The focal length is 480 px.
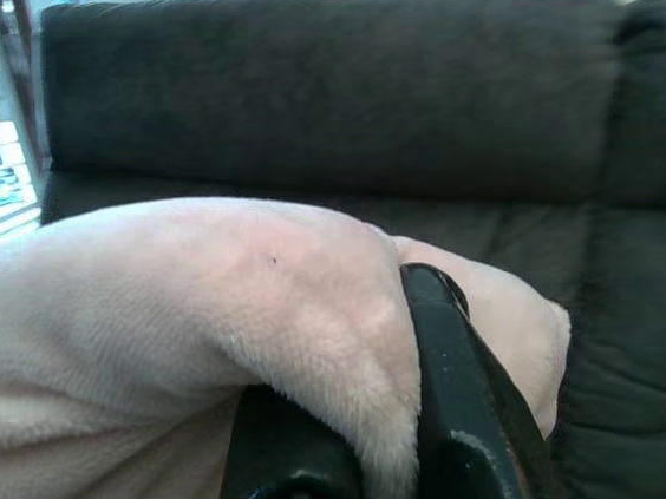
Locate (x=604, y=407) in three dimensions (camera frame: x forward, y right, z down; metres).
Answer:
(0.507, 0.286, 0.167)

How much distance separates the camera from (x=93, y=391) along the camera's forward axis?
0.063m

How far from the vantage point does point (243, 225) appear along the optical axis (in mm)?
63

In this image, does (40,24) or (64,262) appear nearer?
(64,262)

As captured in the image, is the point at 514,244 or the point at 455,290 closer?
the point at 455,290

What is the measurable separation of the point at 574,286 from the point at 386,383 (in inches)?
20.58

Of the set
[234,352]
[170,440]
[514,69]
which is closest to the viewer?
[234,352]

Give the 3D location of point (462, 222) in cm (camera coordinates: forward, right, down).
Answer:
(51.9, 14.0, -3.1)

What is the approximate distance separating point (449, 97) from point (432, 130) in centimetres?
3.5

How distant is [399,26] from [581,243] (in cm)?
29.8

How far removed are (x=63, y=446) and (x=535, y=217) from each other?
519mm

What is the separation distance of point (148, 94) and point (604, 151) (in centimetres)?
48.8

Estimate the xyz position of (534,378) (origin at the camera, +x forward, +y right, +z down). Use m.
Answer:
(0.099, 0.041, 0.026)

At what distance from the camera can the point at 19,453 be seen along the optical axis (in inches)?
2.73

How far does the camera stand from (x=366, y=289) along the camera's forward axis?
0.205 ft

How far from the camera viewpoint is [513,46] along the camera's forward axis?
1.492 feet

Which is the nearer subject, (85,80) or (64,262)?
(64,262)

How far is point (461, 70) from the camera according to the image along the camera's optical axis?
45.9cm

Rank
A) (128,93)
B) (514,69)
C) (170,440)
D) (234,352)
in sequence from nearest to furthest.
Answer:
(234,352) < (170,440) < (514,69) < (128,93)

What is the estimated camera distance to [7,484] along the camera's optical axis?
69 mm

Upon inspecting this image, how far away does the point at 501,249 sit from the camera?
0.516 meters

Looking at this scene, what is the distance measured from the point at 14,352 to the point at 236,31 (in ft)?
1.631

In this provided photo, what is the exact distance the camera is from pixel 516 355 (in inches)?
3.86
